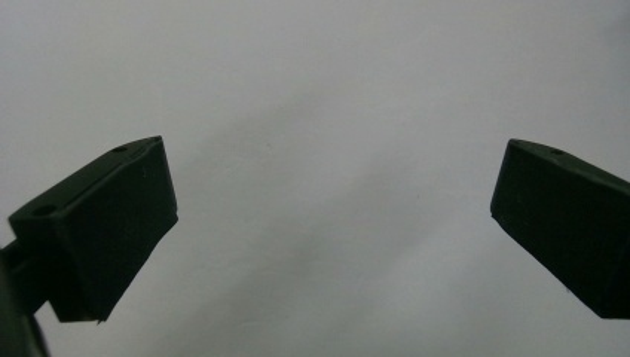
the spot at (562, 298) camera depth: 0.149 m
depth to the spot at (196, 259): 0.152 m
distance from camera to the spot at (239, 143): 0.181 m
